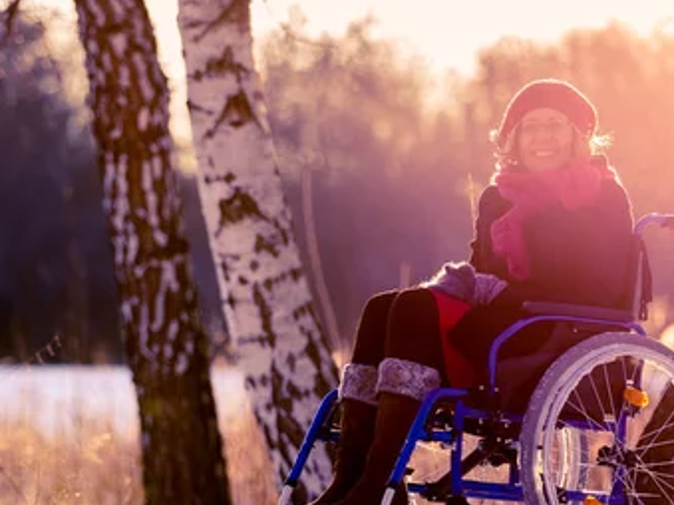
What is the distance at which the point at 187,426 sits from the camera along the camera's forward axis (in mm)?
13006

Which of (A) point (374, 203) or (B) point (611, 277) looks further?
(A) point (374, 203)

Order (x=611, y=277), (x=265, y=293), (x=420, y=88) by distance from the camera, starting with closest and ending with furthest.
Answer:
(x=611, y=277) → (x=265, y=293) → (x=420, y=88)

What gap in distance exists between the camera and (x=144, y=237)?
1291cm

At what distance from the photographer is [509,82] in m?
60.5

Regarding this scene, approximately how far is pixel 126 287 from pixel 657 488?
2.62m

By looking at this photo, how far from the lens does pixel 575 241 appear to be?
8921 mm

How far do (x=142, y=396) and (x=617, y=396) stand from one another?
4.38 meters

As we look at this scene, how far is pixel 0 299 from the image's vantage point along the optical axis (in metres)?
61.0

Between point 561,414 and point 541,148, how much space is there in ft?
2.44

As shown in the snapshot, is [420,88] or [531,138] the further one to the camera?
[420,88]

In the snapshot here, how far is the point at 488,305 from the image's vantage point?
8.90 metres

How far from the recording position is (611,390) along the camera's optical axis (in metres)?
8.92

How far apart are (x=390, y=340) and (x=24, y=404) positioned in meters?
12.0

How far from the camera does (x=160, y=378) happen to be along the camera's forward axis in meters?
13.0

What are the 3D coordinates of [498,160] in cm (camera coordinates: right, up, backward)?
(43, 25, -983)

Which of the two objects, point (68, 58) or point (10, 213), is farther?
point (10, 213)

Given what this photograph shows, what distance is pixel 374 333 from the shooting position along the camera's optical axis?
29.5ft

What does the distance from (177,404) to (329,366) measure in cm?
90

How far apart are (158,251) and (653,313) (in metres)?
2.64

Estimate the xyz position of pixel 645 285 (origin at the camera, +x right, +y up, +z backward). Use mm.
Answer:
(784, -84, -9285)

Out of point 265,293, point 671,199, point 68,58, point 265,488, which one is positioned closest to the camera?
point 265,293

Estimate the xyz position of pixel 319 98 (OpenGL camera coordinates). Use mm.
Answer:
(-347, 2984, -70516)
